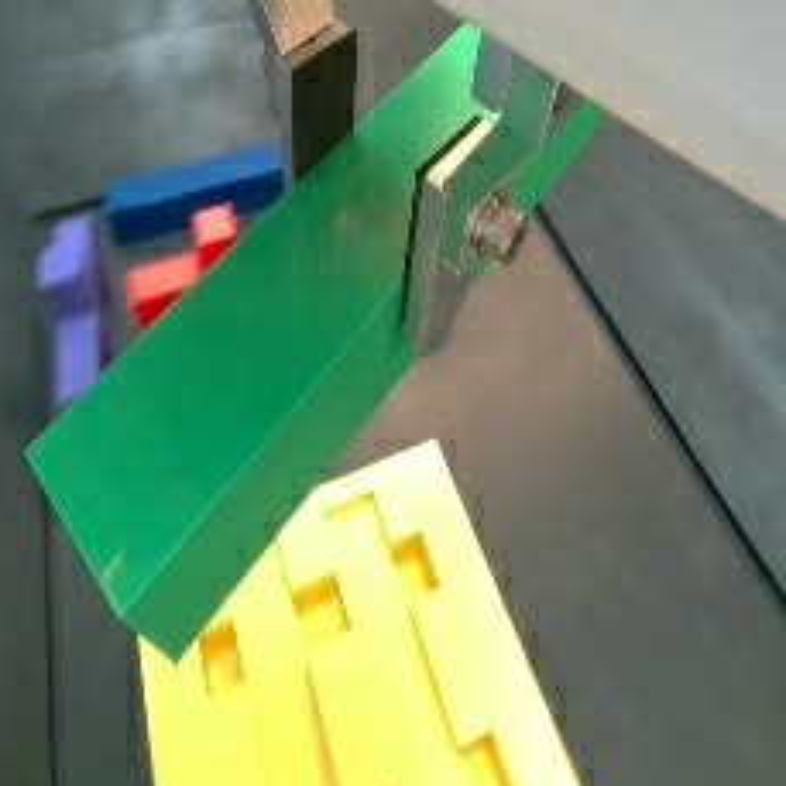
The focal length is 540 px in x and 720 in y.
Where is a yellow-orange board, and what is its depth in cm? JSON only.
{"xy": [372, 646], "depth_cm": 34.9}
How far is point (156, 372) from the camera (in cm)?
12.6
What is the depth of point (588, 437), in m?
0.480
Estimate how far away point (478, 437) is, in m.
0.476
